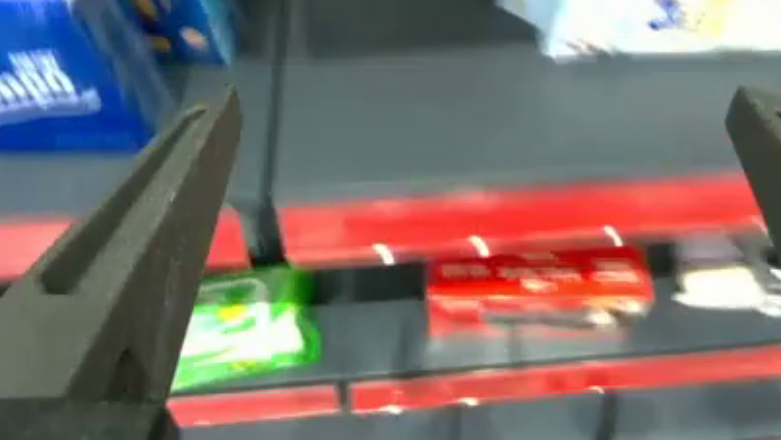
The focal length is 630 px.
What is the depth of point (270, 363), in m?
0.692
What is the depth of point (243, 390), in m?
0.703
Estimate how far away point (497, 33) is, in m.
0.489
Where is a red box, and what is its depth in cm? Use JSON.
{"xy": [551, 289], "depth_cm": 66.2}
